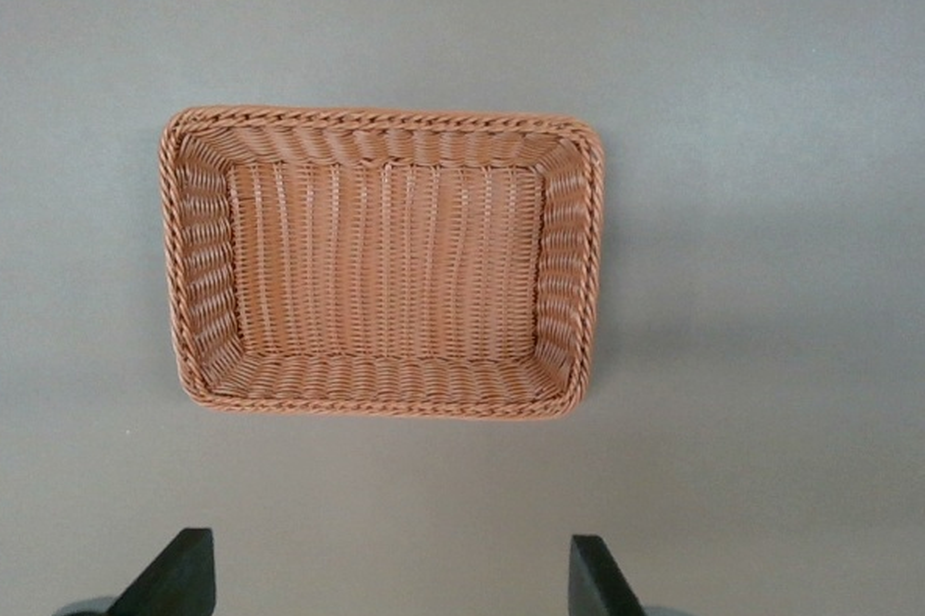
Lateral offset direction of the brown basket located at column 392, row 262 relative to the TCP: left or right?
Left.
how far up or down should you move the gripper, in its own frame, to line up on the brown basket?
Up 9.7 centimetres.
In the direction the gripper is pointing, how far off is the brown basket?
38.4 centimetres.
